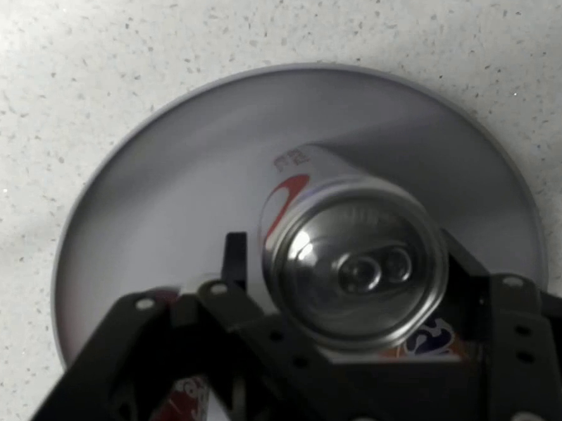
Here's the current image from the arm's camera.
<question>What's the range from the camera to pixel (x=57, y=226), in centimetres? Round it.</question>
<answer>24</answer>
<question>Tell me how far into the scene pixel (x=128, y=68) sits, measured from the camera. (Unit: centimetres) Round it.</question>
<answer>22</answer>
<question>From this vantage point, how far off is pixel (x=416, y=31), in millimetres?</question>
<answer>228</answer>
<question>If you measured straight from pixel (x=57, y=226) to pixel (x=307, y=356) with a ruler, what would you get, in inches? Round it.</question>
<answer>8</answer>
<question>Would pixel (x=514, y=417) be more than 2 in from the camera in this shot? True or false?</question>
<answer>True.</answer>
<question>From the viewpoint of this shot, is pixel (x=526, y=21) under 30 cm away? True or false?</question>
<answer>True.</answer>
